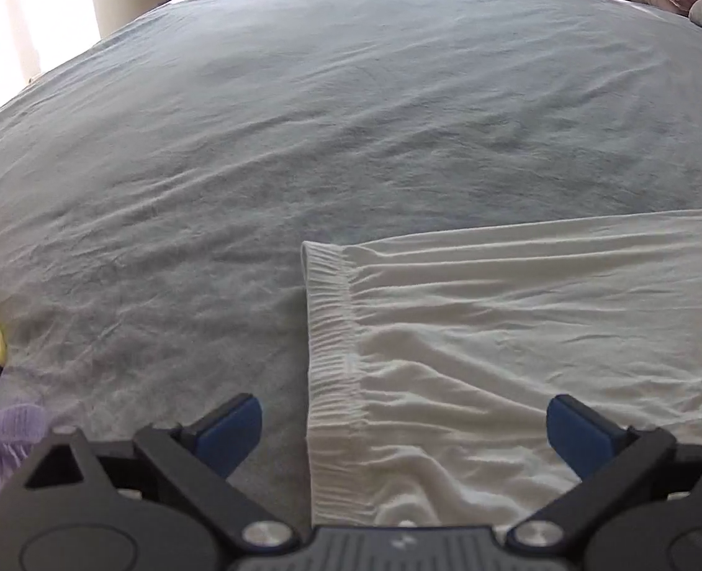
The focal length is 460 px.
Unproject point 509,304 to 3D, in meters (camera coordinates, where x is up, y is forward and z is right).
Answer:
(-0.011, 0.258, 0.092)

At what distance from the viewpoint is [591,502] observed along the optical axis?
0.062 metres

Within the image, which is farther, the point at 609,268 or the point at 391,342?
the point at 609,268

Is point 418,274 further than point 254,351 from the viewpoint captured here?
Yes

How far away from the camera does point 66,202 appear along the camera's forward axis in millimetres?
379

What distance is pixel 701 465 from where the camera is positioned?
0.067 m

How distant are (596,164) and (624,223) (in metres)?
0.086

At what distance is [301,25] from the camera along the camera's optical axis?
0.738 m

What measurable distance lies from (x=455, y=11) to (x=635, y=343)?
79.9cm

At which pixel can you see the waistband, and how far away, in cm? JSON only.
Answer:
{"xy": [333, 348], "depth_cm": 23.3}

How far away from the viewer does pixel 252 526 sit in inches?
2.47

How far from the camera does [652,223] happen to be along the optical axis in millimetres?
306

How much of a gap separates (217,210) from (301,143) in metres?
0.107

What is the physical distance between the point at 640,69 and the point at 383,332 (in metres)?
0.663

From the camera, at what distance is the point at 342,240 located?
0.307 meters

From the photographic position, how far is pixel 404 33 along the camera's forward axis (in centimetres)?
65.8

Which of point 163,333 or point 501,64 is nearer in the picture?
point 163,333

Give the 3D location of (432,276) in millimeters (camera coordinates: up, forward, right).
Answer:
(5, 276, 49)
